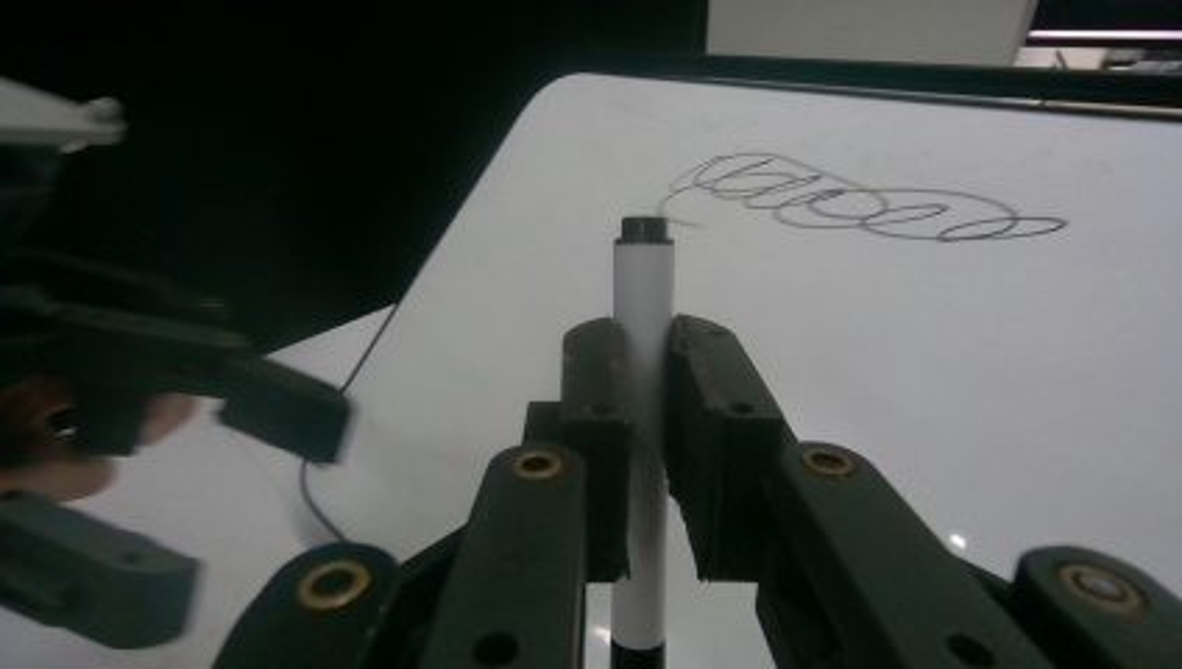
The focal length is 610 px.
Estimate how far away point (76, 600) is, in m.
0.130
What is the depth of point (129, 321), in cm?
17.9
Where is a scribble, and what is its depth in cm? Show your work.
Position in the image: (868, 210)
Endpoints: (685, 175), (1052, 231)
Size in pixels = sqrt((1052 - 685)^2 + (231 - 175)^2) = 371 px
Physical size ≈ 14.7 cm
Distance = focal length * physical size / size in pixels = 610 * 14.7 / 371 = 24.2 cm
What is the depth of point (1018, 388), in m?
0.191
